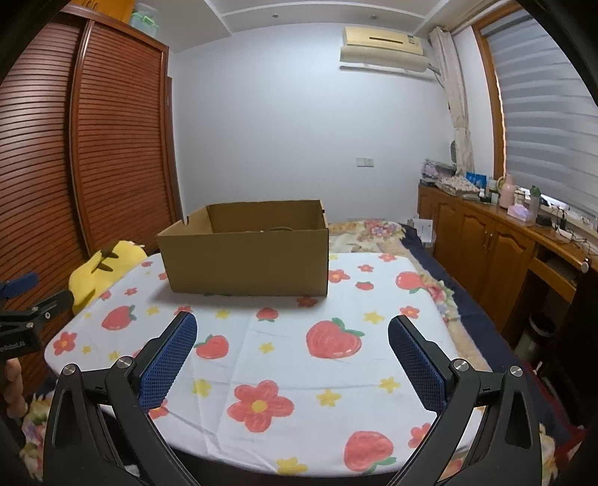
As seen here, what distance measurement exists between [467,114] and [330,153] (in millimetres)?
1431

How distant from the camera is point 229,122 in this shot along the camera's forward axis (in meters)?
1.96

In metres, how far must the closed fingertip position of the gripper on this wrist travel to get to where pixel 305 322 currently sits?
0.22

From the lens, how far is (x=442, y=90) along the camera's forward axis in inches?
63.64

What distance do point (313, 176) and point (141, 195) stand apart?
5.134ft

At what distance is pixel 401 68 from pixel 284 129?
1.40 m

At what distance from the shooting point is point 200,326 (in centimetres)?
32.5

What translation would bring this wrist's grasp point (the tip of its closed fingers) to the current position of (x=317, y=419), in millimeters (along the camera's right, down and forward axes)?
(24, 136, 54)

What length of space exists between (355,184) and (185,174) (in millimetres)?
1765

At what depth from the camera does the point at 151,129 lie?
1.02 m

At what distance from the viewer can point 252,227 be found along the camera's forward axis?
1.928 feet

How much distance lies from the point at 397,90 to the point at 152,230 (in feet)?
7.89

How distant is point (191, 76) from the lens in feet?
5.74

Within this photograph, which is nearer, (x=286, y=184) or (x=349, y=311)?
(x=349, y=311)

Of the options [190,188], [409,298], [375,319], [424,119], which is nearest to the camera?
[375,319]

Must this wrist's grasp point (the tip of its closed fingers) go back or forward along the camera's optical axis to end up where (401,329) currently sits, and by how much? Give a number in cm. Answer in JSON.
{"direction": "back", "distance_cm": 3.9}

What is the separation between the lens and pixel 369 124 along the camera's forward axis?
188.9 centimetres

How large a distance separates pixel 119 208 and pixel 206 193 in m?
1.47

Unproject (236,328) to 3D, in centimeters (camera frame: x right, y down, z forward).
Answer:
(-8.4, 12.0, 32.1)

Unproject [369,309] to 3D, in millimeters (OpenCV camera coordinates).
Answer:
(123, 99, 347)

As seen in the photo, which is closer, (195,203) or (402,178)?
(402,178)

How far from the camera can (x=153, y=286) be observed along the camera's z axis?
0.43 meters

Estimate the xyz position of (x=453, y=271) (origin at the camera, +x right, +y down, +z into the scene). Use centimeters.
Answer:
(126.8, 19.1, 148.9)

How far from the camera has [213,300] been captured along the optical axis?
389mm

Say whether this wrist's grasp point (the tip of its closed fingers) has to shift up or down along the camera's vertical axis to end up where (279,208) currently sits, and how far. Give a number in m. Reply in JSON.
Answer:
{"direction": "up", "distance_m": 0.132}

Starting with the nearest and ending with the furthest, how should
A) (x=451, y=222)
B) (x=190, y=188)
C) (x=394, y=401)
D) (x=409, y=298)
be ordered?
(x=394, y=401), (x=409, y=298), (x=451, y=222), (x=190, y=188)
